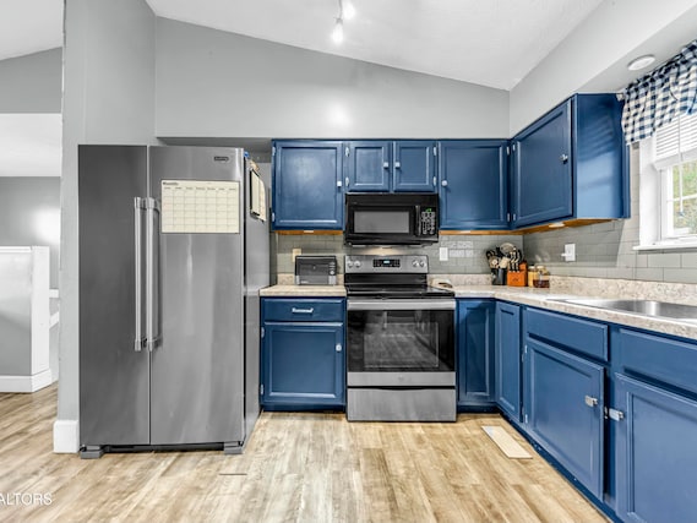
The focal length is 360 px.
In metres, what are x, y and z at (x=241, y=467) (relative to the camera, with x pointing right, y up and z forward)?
(-0.58, -1.12, 1.92)

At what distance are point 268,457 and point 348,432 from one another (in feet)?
1.82

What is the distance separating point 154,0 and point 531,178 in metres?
3.13

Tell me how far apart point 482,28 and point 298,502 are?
9.55 ft

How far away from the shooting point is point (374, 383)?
250cm

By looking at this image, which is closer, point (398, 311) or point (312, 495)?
point (312, 495)

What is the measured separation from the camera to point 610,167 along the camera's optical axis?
219 cm

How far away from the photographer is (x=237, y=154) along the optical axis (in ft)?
6.72

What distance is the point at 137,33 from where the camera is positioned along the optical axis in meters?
2.57

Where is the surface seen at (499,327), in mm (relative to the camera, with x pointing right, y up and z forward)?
(1036, -456, 2520)

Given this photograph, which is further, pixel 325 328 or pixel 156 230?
pixel 325 328

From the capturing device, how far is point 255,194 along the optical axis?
2.35 meters

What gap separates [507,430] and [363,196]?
195 centimetres

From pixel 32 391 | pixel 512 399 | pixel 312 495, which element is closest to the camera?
pixel 312 495

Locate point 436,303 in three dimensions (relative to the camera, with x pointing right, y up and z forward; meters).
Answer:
(0.61, -0.29, 2.51)

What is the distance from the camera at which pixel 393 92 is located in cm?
297

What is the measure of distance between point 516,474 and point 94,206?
2705 millimetres

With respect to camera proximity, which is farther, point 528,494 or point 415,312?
point 415,312

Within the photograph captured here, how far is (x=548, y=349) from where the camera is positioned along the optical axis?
194cm

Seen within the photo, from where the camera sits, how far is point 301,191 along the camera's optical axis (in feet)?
9.59

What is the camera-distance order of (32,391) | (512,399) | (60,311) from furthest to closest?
(32,391) → (512,399) → (60,311)

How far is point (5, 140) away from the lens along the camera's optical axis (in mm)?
3257

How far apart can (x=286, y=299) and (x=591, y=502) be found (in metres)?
1.98
